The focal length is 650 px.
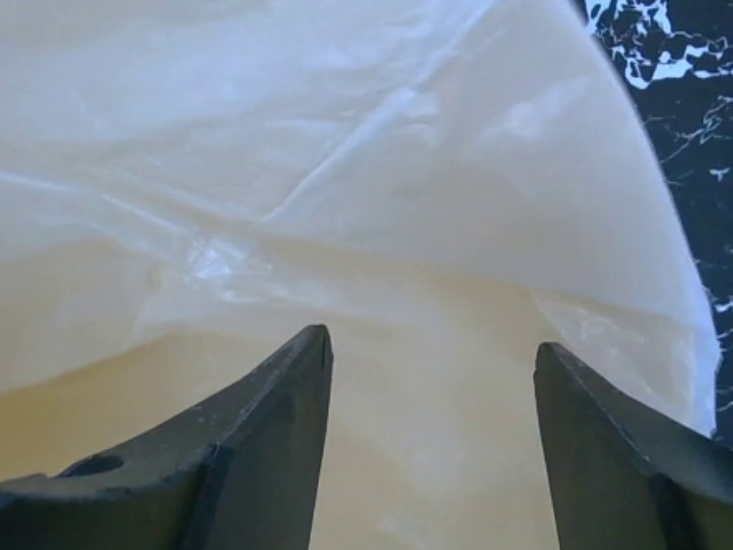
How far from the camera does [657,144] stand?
40.4cm

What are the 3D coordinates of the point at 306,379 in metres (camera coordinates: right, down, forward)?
(-0.011, 0.020, 0.126)

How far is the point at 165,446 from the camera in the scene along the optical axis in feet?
0.288

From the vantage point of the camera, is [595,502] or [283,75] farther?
[283,75]

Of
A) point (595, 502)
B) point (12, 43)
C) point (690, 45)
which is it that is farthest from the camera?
point (690, 45)

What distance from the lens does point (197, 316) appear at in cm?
32.8

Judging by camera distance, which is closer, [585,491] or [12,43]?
[585,491]

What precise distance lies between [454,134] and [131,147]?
0.530ft

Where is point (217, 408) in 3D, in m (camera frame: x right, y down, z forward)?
(-0.023, 0.021, 0.102)

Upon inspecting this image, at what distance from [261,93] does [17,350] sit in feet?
0.546

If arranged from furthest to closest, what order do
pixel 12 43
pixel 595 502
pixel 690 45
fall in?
pixel 690 45 → pixel 12 43 → pixel 595 502

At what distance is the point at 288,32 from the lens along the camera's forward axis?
12.80 inches

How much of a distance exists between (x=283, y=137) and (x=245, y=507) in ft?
0.843

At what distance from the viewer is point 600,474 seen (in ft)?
0.302

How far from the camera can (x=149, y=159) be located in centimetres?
32.0

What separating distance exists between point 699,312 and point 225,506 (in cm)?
44.1

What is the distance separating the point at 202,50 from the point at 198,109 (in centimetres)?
3.0

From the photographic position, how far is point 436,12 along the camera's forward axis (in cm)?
33.4

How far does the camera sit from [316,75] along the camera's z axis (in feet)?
1.066

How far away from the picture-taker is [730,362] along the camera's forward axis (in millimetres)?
468

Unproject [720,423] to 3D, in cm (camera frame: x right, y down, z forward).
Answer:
(27.7, 11.7, 48.0)

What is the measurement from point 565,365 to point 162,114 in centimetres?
25.3
